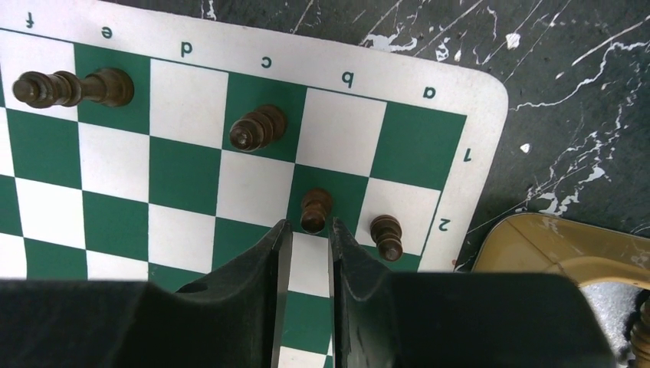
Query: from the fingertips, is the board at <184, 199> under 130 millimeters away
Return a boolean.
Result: true
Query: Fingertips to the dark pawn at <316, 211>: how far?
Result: around 0.3 inches
